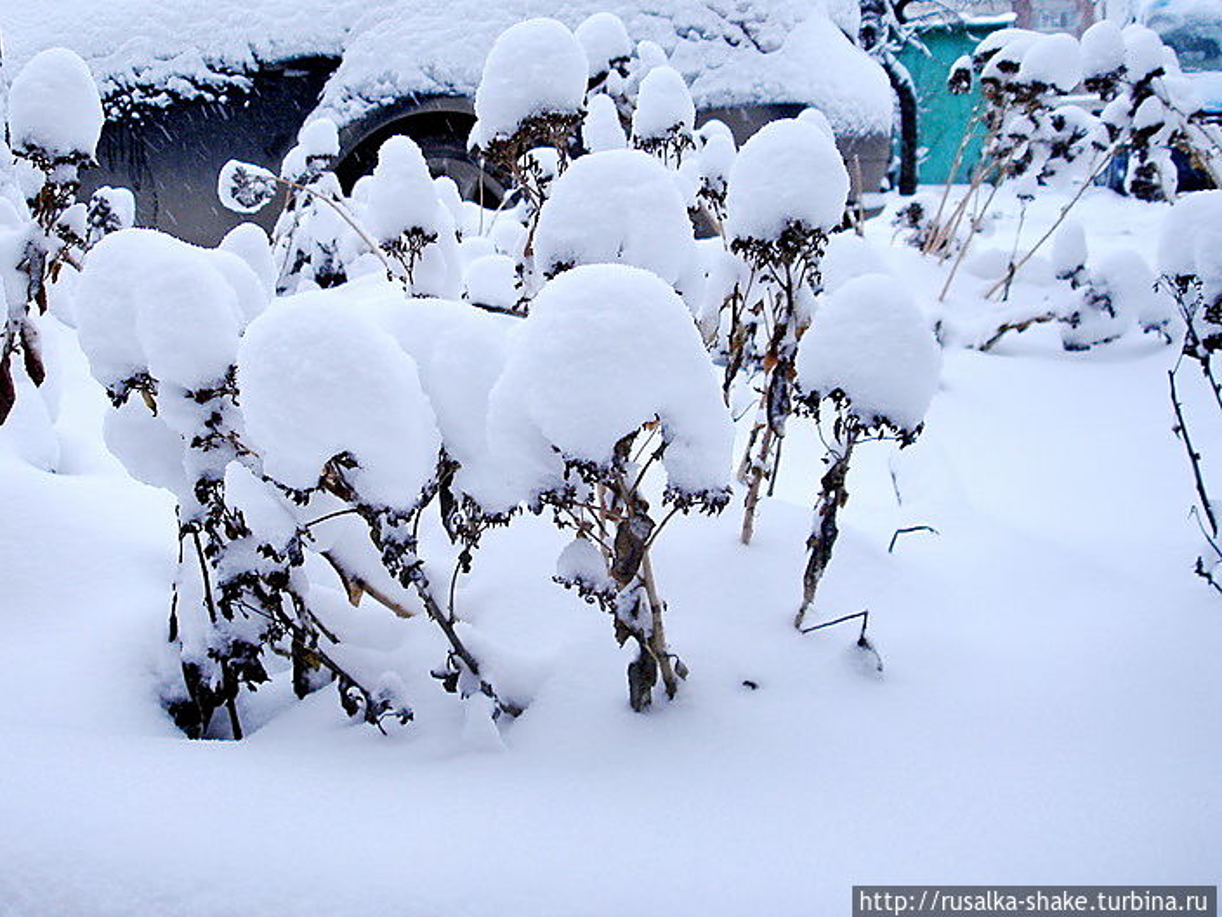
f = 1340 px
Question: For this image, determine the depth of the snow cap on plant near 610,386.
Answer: Looks like 1.104 metres.

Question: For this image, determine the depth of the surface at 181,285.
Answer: Looks like 1.212 metres.

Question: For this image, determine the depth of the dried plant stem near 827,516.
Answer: Looks like 1.426 metres.

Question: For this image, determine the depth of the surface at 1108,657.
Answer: Looks like 1.444 metres.

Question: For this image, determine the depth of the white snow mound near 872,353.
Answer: Looks like 1.363 metres.

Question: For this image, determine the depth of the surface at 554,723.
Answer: Looks like 1.322 metres.

